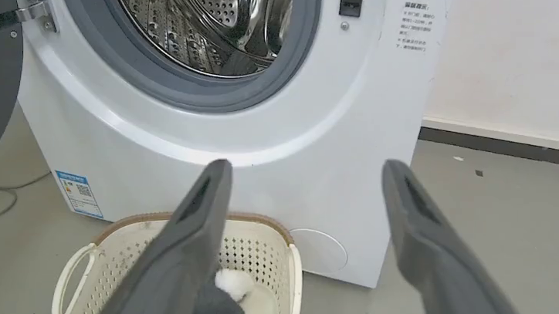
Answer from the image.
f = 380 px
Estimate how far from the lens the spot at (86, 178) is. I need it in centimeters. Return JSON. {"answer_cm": 69.1}
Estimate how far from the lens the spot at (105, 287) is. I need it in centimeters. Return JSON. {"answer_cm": 57.0}
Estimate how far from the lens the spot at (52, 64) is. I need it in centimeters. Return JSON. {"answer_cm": 55.6}
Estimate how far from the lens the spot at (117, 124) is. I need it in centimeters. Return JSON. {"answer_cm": 59.1}
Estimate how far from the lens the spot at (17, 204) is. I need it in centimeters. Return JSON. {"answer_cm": 85.1}
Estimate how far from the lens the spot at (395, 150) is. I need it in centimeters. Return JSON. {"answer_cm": 45.3}
